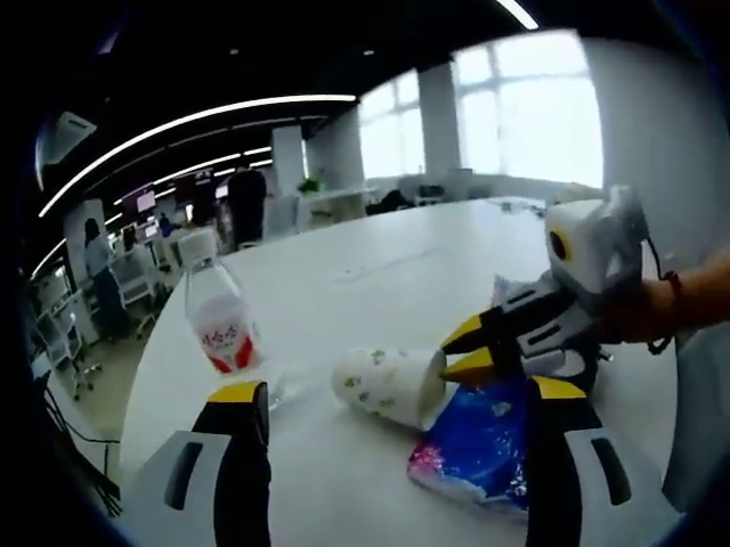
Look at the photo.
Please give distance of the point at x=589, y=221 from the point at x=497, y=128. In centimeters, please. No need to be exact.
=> About 284 cm
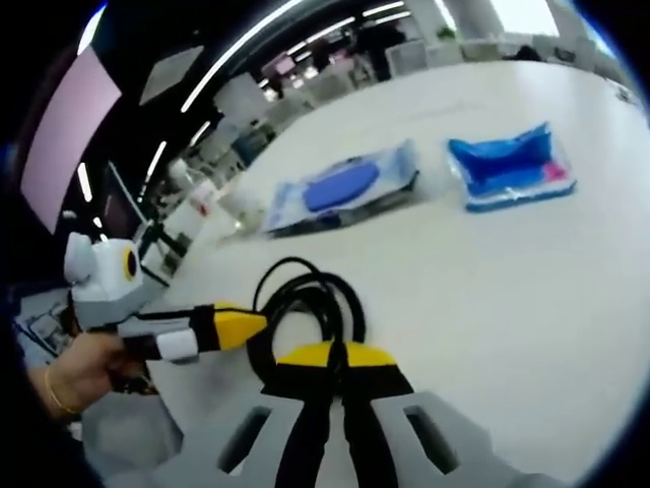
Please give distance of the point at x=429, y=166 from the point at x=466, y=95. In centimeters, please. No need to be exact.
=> About 29 cm
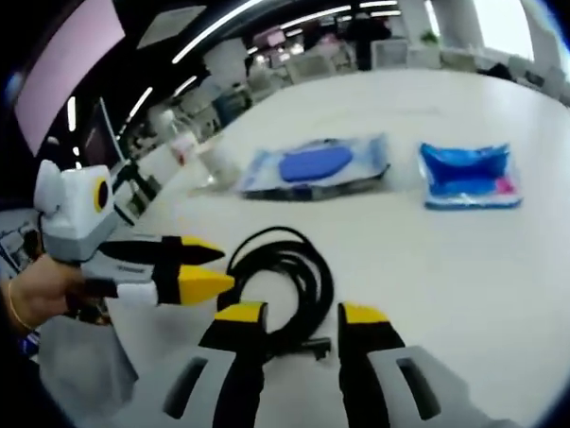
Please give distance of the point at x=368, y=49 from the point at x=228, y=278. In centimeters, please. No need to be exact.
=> About 262 cm
